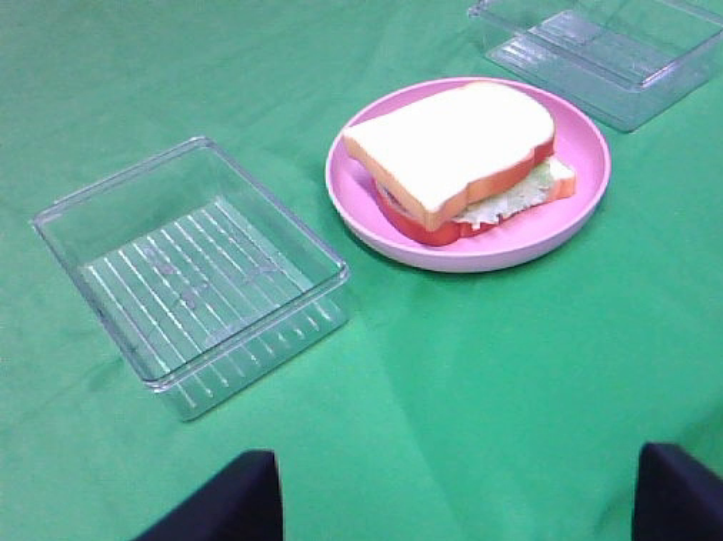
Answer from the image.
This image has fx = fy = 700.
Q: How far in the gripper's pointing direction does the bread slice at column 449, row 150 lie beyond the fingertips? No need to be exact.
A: 16 inches along the approach axis.
